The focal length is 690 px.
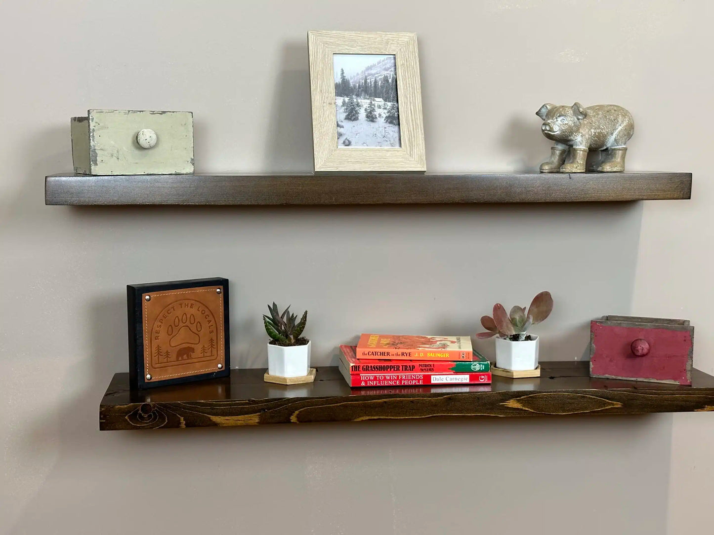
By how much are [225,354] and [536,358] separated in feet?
2.00

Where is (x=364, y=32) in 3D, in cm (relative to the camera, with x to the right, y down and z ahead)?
(1, -44, 130)

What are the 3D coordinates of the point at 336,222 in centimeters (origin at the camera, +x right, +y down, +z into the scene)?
(-4, -9, 139)

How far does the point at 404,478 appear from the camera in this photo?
1.46m

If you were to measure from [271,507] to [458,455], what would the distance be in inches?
15.9

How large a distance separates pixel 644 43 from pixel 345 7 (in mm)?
616

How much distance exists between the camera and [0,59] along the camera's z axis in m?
1.28

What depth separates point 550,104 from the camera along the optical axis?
4.43 ft

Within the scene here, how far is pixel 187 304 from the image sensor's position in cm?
129

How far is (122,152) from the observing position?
1.17 meters

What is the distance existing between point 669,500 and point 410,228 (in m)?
0.83

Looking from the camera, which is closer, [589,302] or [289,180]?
[289,180]

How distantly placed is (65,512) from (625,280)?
4.06ft

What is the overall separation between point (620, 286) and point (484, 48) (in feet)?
1.88

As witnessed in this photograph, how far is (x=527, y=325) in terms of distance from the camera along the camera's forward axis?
1.36 metres

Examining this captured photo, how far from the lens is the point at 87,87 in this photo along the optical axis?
1296mm

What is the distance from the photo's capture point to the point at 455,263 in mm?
1428

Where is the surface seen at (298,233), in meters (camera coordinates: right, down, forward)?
(-0.12, -0.07, 1.38)

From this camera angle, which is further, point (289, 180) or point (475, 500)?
point (475, 500)

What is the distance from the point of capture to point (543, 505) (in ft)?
4.89
